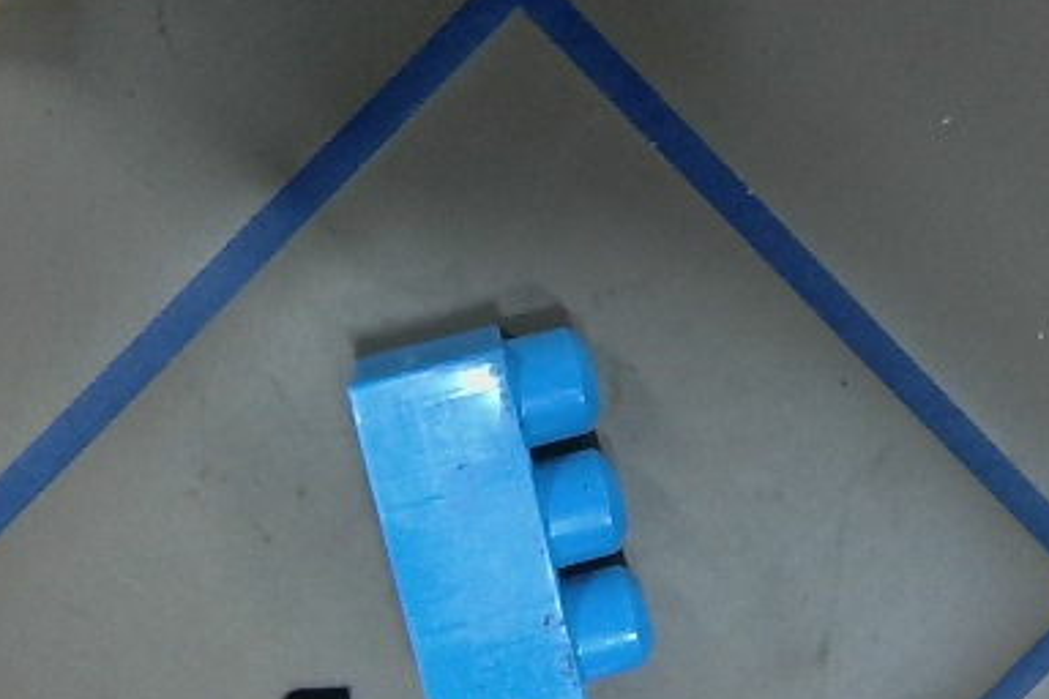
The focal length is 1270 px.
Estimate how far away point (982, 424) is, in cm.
34.6
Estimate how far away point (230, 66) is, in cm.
30.5
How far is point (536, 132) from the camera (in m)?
0.317
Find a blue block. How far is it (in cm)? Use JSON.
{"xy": [487, 511], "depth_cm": 29.6}
